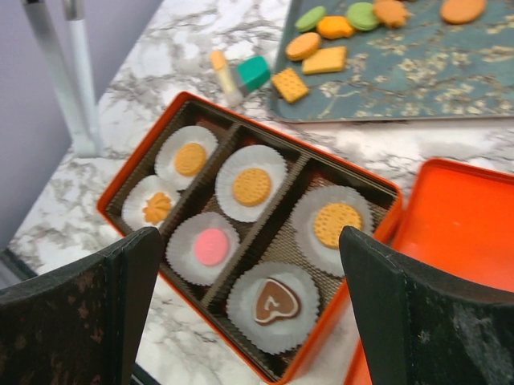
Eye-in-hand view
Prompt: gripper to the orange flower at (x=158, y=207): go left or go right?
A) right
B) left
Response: B) left

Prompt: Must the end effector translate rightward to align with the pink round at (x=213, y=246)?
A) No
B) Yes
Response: A) No

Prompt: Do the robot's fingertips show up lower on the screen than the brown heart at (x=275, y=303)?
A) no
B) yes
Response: A) no

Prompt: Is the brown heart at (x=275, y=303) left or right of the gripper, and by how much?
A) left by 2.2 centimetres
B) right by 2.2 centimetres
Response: B) right by 2.2 centimetres

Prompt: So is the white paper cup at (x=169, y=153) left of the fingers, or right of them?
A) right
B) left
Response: B) left

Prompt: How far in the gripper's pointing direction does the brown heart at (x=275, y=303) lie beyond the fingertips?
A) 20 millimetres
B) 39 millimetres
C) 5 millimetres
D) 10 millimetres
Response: B) 39 millimetres

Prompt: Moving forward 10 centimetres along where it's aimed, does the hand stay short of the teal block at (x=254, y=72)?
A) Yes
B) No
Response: A) Yes

